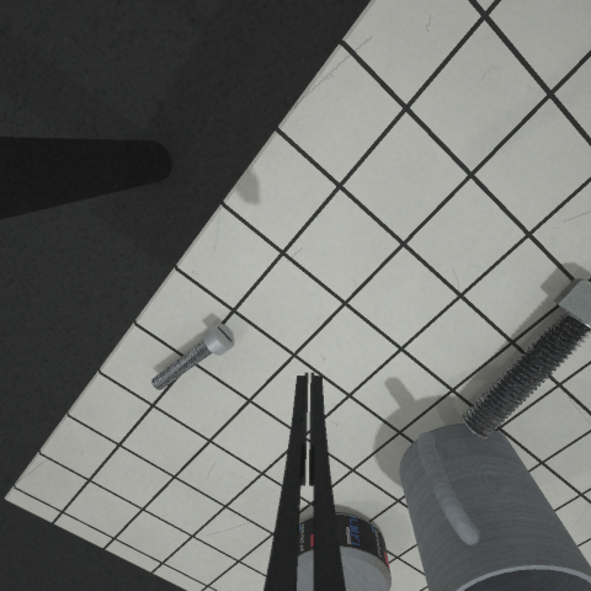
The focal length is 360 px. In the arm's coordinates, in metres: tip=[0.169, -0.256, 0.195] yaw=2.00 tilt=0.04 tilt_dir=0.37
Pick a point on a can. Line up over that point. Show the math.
Can: at (355, 554)
Going straight down, the gripper lands at: (312, 264)
Gap right in the picture ≈ 0.037 m
Gap up in the picture ≈ -0.214 m
Picture right, in the arm's axes = (cos(yaw), sin(yaw)) = (cos(2.00), sin(2.00)) = (-0.416, 0.909)
Picture up, in the arm's axes = (-sin(yaw), cos(yaw)) = (-0.909, -0.416)
Move = gap right × picture right + gap up × picture up = 0.037 × (-0.416, 0.909) + (-0.214) × (-0.909, -0.416) = (0.179, 0.123) m
Target = tip + move = (0.169, -0.256) + (0.179, 0.123) = (0.348, -0.133) m
Length of the move = √(0.179² + 0.123²) = 0.217 m
Lined up before the move (within 0.02 m)? 0.217 ≥ 0.02, so no
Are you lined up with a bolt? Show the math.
Bolt: at (212, 344)
Going straight down, the gripper lands at: (312, 264)
Gap right in the picture ≈ -0.060 m
Gap up in the picture ≈ -0.046 m
Picture right, in the arm's axes = (cos(yaw), sin(yaw)) = (cos(2.00), sin(2.00)) = (-0.416, 0.909)
Picture up, in the arm's axes = (-sin(yaw), cos(yaw)) = (-0.909, -0.416)
Move = gap right × picture right + gap up × picture up = -0.060 × (-0.416, 0.909) + (-0.046) × (-0.909, -0.416) = (0.067, -0.035) m
Target = tip + move = (0.169, -0.256) + (0.067, -0.035) = (0.236, -0.291) m
Length of the move = √(0.067² + (-0.035)²) = 0.076 m
Lined up (within 0.02 m)? 0.076 ≥ 0.02, so no
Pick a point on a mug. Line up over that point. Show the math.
Mug: at (495, 514)
Going straight down, the gripper lands at: (312, 264)
Gap right in the picture ≈ 0.103 m
Gap up in the picture ≈ -0.119 m
Picture right, in the arm's axes = (cos(yaw), sin(yaw)) = (cos(2.00), sin(2.00)) = (-0.416, 0.909)
Picture up, in the arm's axes = (-sin(yaw), cos(yaw)) = (-0.909, -0.416)
Move = gap right × picture right + gap up × picture up = 0.103 × (-0.416, 0.909) + (-0.119) × (-0.909, -0.416) = (0.065, 0.143) m
Target = tip + move = (0.169, -0.256) + (0.065, 0.143) = (0.234, -0.113) m
Length of the move = √(0.065² + 0.143²) = 0.157 m
Lined up before the move (within 0.02 m)? 0.157 ≥ 0.02, so no
